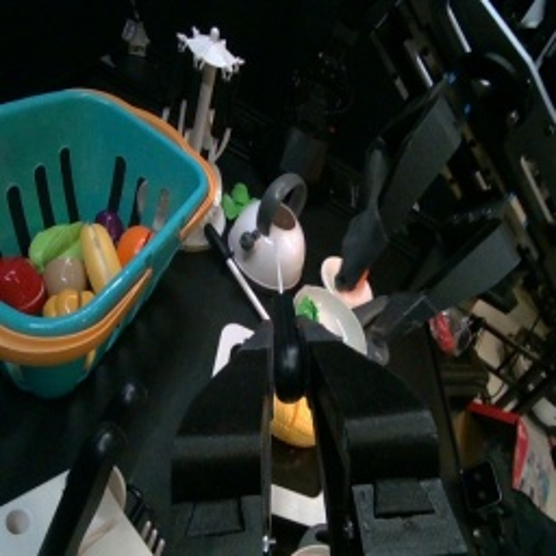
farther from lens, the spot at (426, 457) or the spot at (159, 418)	The spot at (159, 418).
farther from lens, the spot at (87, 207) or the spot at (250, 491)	The spot at (87, 207).
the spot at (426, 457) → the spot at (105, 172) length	0.40 m.
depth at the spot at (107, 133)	0.37 m.
